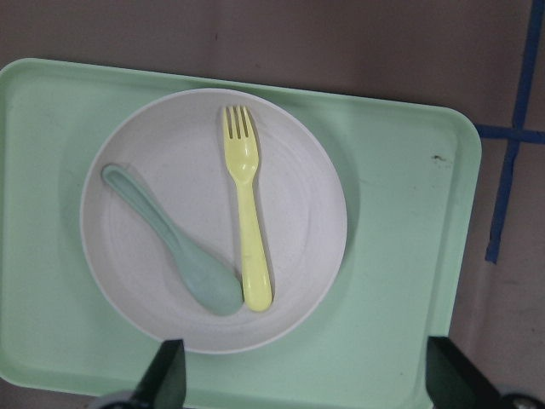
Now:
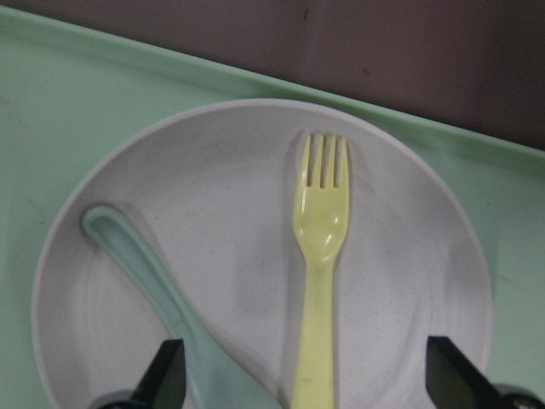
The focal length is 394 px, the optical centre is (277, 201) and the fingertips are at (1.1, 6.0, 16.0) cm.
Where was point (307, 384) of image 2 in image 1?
[249, 259]
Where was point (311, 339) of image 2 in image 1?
[246, 231]
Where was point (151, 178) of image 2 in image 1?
[138, 146]
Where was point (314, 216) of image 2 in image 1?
[238, 156]
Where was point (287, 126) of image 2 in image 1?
[212, 104]
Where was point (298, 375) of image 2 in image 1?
[242, 255]
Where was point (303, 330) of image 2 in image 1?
[241, 226]
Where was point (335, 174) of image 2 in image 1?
[244, 129]
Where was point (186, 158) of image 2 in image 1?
[157, 131]
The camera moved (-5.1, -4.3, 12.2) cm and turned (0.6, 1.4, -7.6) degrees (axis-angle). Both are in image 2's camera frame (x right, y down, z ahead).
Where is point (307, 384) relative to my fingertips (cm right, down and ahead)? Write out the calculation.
Match in image 1: (249, 259)
Lens distortion: small
With the camera's turn undone = (249, 259) rotated by (-0.6, -1.4, 7.6) degrees = (232, 258)
Disparity in y = 258 - 384 = -126 px
Pixels from centre = 258 - 201 = 57 px
Depth = (focal length × move down - pixels from centre × move ahead) / disparity = (394 × (-4.3) - 57 × 12.2) / (-126) = (-1694.2 - 695.4) / (-126) = -2389.6 / (-126) = 19.0 cm
Right of the camera = (x - centre x) × depth / focal length = (307 - 277) × 19.0 / 394 = 1.4 cm
Down from the camera = (y - centre y) × depth / focal length = (384 - 201) × 19.0 / 394 = 8.8 cm
From the fingertips = (right, down, depth) - fingertips = (1.4, 8.8, 19.0) - (1.1, 6.0, 16.0) = (0.3, 2.8, 3.0) cm
Between the fingers? no
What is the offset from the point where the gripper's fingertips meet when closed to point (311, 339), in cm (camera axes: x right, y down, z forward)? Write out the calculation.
Match in image 1: (246, 231)
Lens distortion: small
With the camera's turn undone = (246, 231) rotated by (-0.6, -1.4, 7.6) degrees = (232, 230)
Disparity in y = 230 - 339 = -109 px
Pixels from centre = 230 - 201 = 29 px
Depth = (focal length × move down - pixels from centre × move ahead) / disparity = (394 × (-4.3) - 29 × 12.2) / (-109) = (-1694.2 - 353.8) / (-109) = -2048 / (-109) = 18.8 cm
Right of the camera = (x - centre x) × depth / focal length = (311 - 277) × 18.8 / 394 = 1.6 cm
Down from the camera = (y - centre y) × depth / focal length = (339 - 201) × 18.8 / 394 = 6.6 cm
From the fingertips = (right, down, depth) - fingertips = (1.6, 6.6, 18.8) - (1.1, 6.0, 16.0) = (0.5, 0.6, 2.8) cm
Between the fingers? no
